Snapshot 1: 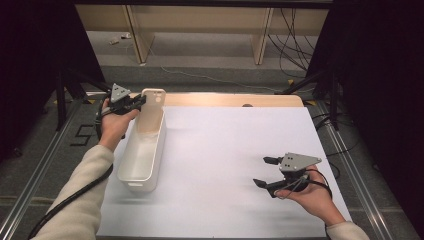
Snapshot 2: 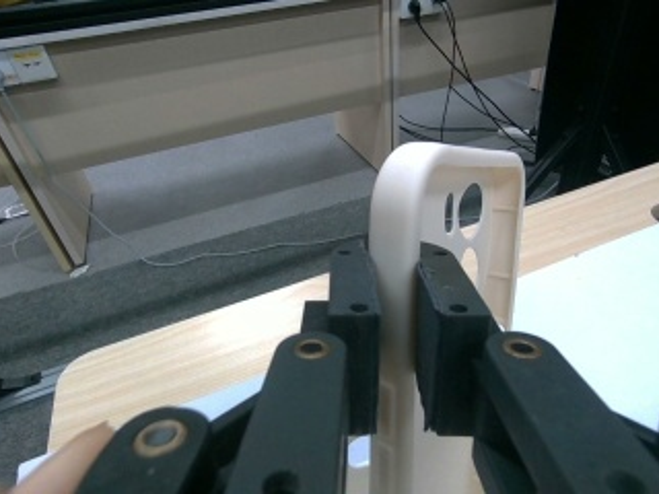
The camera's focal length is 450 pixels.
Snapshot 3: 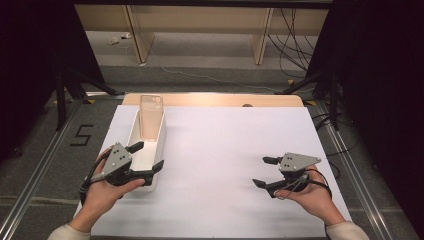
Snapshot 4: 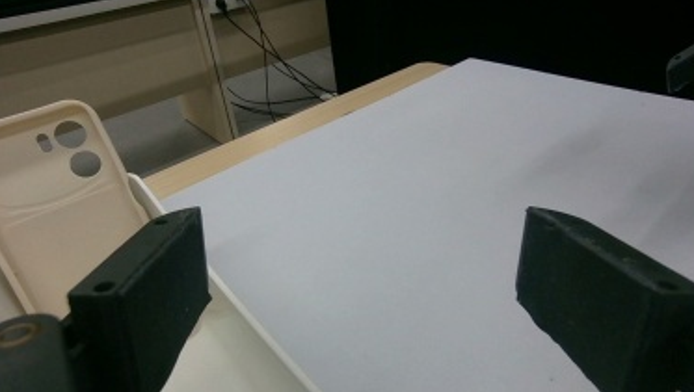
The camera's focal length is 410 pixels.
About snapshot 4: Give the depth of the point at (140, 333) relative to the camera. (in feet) 0.2 feet
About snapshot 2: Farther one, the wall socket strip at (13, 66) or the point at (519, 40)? the point at (519, 40)
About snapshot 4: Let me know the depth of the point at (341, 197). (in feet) 1.3 feet
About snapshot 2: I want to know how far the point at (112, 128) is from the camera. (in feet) 4.5 feet
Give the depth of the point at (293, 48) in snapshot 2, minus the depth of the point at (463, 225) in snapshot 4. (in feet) 3.5 feet
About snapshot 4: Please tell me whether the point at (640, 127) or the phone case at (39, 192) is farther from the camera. the point at (640, 127)
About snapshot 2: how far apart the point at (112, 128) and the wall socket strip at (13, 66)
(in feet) 0.9 feet
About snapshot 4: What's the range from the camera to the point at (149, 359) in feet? 0.2 feet
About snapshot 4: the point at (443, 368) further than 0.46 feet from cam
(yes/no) yes
